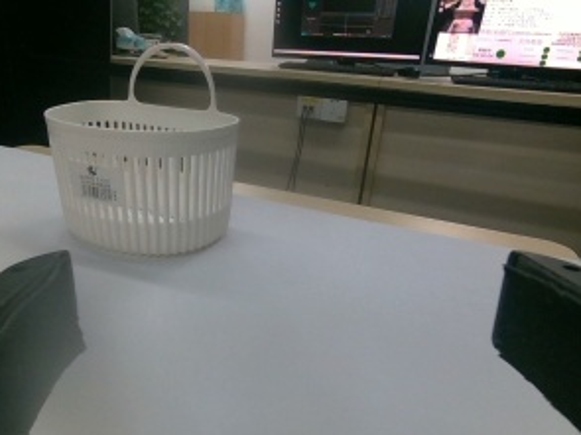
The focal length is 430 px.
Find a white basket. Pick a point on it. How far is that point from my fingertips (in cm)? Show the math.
Where the fingertips would meet: at (279, 260), depth: about 11.2 cm
White basket: at (142, 154), depth: about 29.8 cm
Forward = object depth - fingertip depth = 29.8 - 11.2 = 18.6 cm
Right of the fingertips: about -8.0 cm
Down from the fingertips: about -6.3 cm
Distance = sqrt(forward^2 + right^2 + down^2) = sqrt(18.6^2 + (-8.0)^2 + (-6.3)^2) = 21.2 cm
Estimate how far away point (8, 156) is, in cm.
57.4
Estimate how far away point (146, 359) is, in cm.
23.3
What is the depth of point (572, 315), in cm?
6.9
